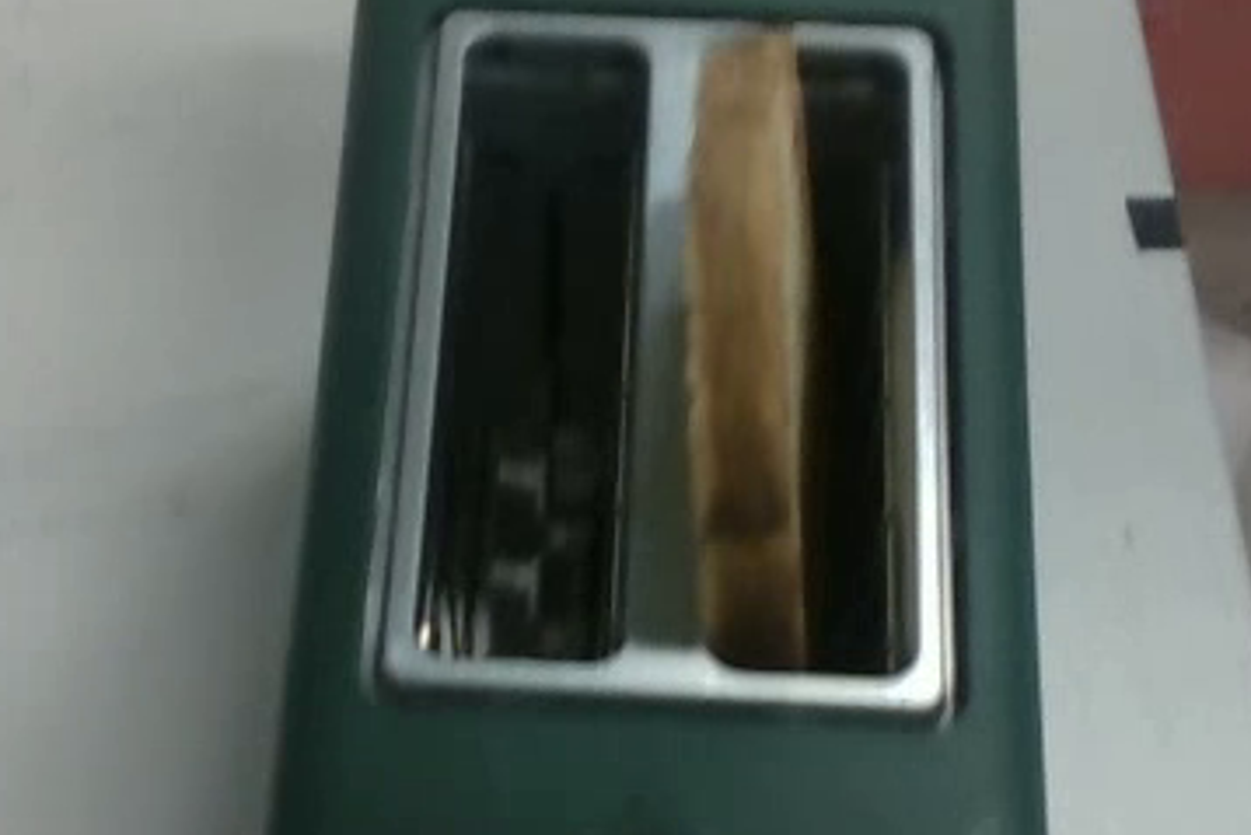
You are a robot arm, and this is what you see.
(1) Please compute the straight-line distance between the toaster at (x=651, y=812) and the bread at (x=749, y=340). [mm] A rough figure will do. Answer in JSON.
Solution: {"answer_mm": 76}
(2) Set the gripper width for the bread: how wide is it? [mm] A rough figure will do. Answer in JSON.
Solution: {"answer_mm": 18}
(3) what length is the bread
[mm] A rough figure will do. Answer in JSON.
Solution: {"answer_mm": 104}
